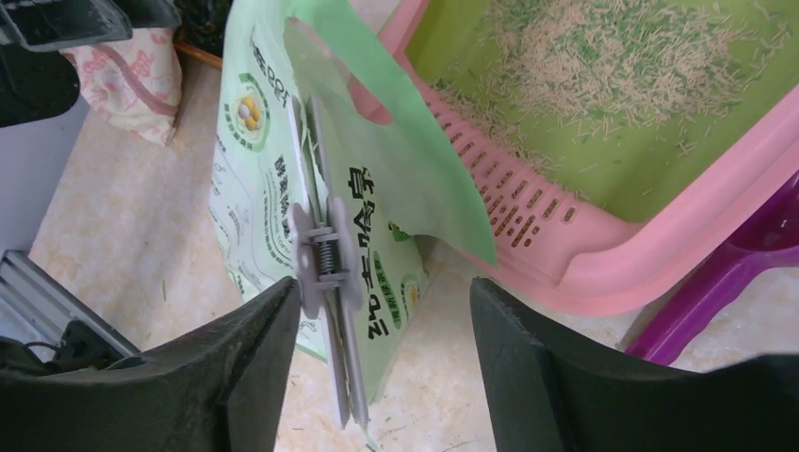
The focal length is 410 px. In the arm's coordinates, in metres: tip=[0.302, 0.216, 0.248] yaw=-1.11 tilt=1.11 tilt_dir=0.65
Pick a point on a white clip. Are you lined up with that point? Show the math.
White clip: at (325, 273)
Where the gripper would land if lowered straight down: (487, 303)
Error right in the image ~ -0.024 m
Error up in the image ~ 0.004 m
Image right, in the arm's axes = (cos(yaw), sin(yaw)) = (cos(-1.11), sin(-1.11)) = (0.445, -0.896)
Image up, in the arm's axes = (-sin(yaw), cos(yaw)) = (0.896, 0.445)
Move = error right * image right + error up * image up = -0.024 * (0.445, -0.896) + 0.004 * (0.896, 0.445) = (-0.007, 0.023) m
Goal = tip + move = (0.302, 0.216) + (-0.007, 0.023) = (0.295, 0.239) m
Length of the move = sqrt((-0.007)**2 + 0.023**2) = 0.024 m
Lined up (within 0.02 m)? 0.024 >= 0.02, so no
